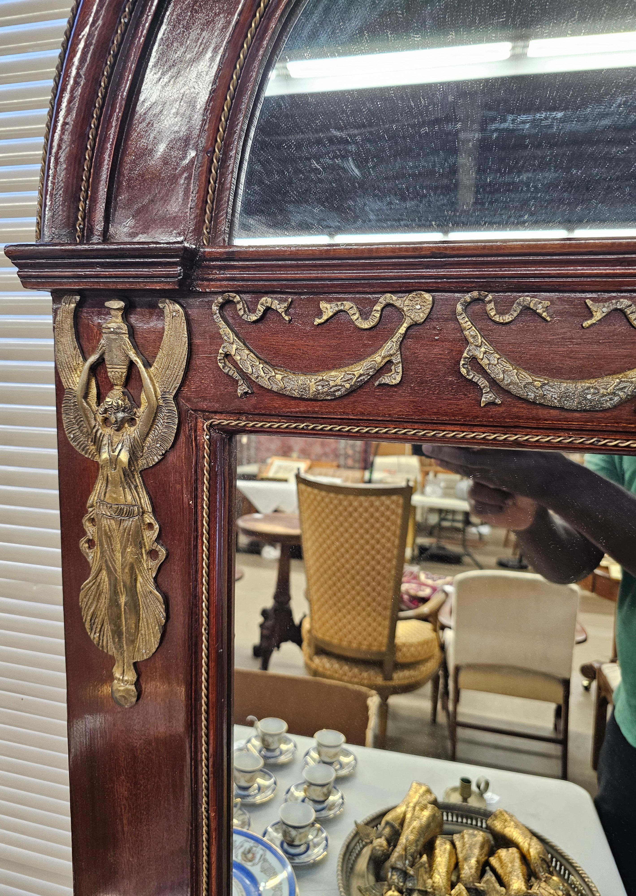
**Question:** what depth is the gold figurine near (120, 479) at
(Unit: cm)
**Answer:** 50

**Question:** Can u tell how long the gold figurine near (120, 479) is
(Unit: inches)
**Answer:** 12

